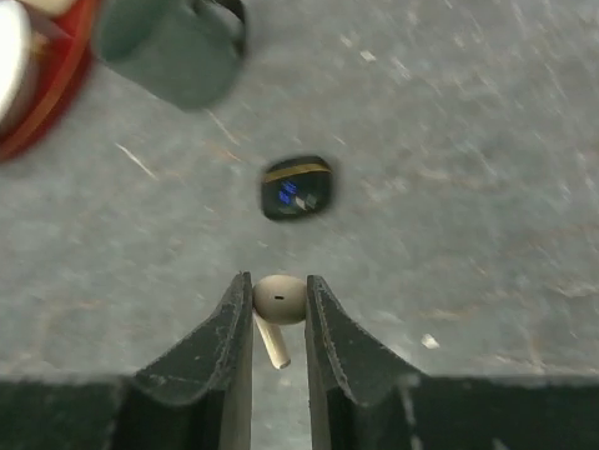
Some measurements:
From the camera's point of view, is the table seen at <492, 118> more than 0.2 meters away? Format: JSON Answer: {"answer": true}
The spot at <327, 13> to the spot at <336, 63>, how far in metres? Format: JSON Answer: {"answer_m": 0.049}
